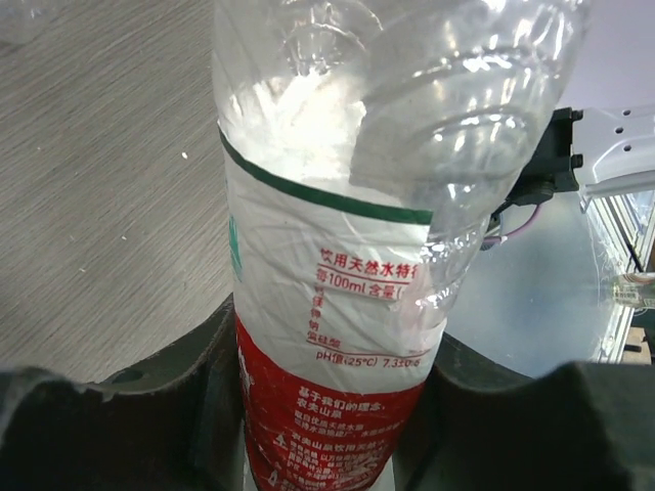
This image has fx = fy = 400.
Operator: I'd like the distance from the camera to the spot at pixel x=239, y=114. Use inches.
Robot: Close to 2.7 in.
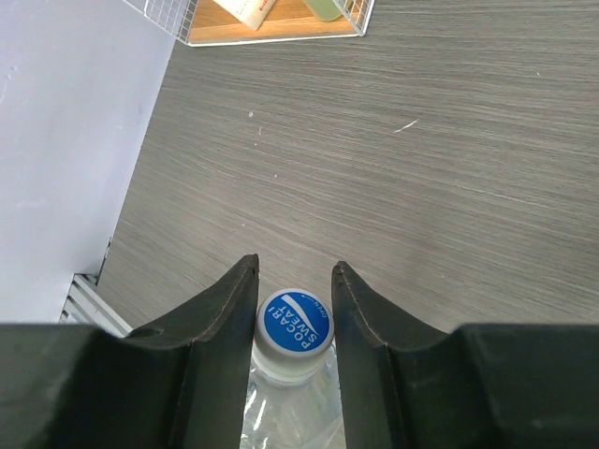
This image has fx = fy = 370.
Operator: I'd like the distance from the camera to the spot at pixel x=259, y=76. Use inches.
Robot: Close to 18.4 in.
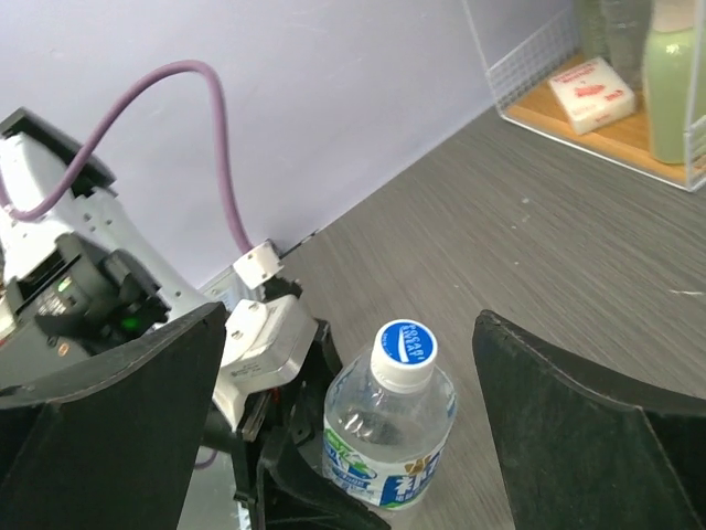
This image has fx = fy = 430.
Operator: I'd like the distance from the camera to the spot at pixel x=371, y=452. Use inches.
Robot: Close to 8.3 in.
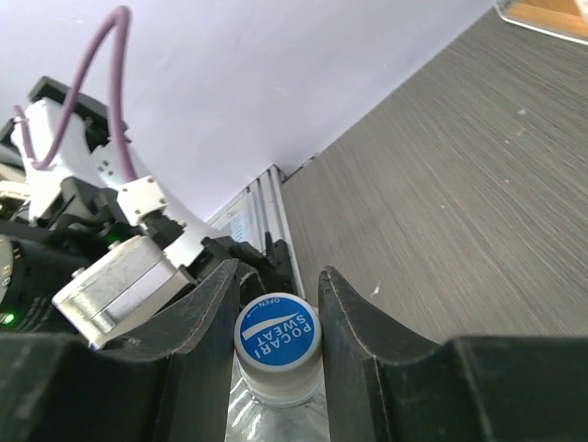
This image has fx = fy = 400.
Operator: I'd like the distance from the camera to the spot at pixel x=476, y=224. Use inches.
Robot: Close to 16.8 in.
